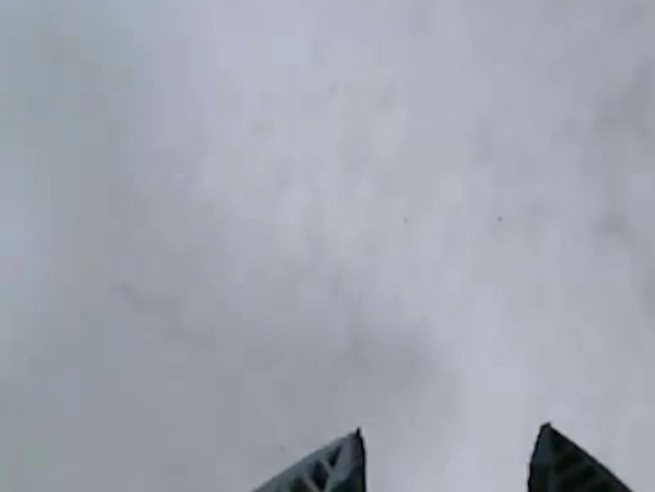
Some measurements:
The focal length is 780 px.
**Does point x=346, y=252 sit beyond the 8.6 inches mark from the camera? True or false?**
False.

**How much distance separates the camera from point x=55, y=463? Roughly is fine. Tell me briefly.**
6 inches from the camera.

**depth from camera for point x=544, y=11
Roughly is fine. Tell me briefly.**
About 6 inches.

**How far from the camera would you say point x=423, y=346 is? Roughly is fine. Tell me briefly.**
6 inches from the camera.

